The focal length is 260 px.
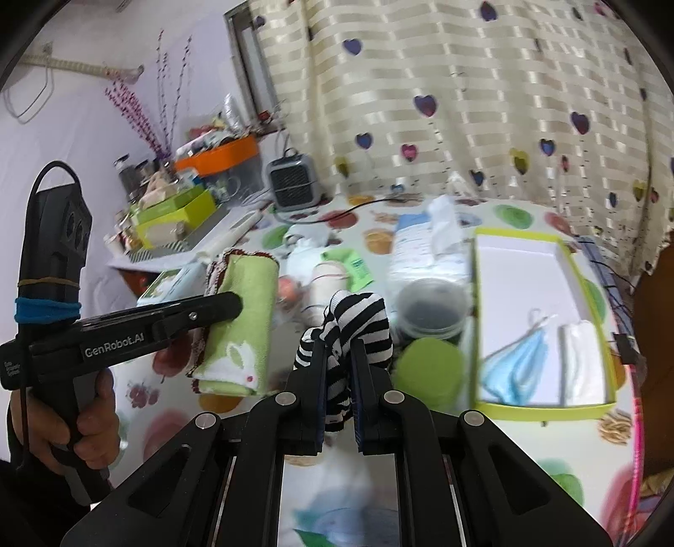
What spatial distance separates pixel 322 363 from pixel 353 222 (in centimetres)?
43.4

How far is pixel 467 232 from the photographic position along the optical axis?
0.400m

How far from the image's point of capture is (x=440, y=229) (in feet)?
0.882

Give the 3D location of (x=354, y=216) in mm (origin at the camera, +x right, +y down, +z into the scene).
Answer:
(41, -137, 526)

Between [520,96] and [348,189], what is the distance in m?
0.562

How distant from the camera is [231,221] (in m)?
0.689

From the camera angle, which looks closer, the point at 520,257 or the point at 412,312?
the point at 412,312

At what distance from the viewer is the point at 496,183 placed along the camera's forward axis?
0.562m

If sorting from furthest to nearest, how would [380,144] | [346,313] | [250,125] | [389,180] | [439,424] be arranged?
[250,125] → [389,180] → [380,144] → [346,313] → [439,424]

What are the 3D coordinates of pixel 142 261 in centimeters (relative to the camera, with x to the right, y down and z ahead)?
(-60.5, -6.4, 64.9)

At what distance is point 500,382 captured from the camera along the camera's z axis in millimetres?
175

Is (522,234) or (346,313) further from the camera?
(522,234)

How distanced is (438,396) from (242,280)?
0.520 feet

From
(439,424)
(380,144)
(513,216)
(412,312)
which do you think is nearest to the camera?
(439,424)

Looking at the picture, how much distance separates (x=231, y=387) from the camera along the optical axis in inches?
5.44

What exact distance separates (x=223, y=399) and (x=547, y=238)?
493 mm

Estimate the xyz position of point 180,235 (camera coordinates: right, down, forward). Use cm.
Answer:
(-40.0, -12.2, 58.2)

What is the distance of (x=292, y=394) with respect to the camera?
0.078 meters

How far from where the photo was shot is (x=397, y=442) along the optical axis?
6.4cm

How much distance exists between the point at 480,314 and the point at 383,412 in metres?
0.200

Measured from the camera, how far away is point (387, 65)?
1.539 ft

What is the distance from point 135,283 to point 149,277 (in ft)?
0.480

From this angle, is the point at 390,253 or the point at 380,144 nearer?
the point at 390,253
